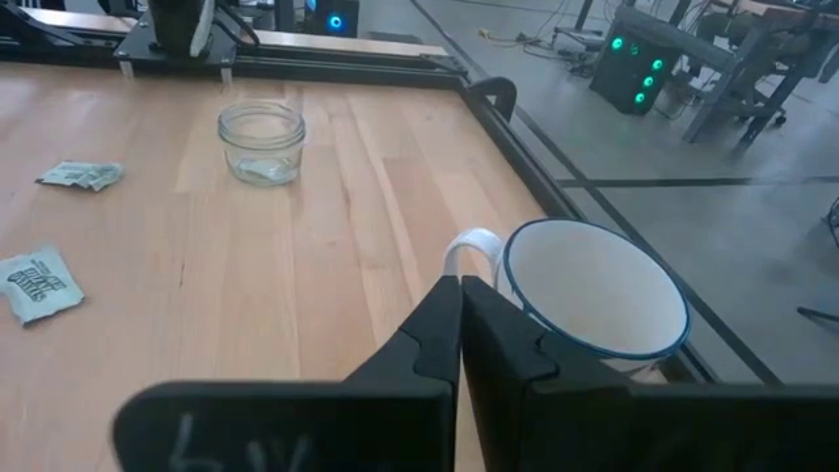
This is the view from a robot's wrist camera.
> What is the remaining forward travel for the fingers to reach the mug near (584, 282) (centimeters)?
9.5 cm from the fingertips.
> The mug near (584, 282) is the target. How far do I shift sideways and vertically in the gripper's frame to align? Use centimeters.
The gripper should go 7.2 cm to the right and 4.0 cm down.
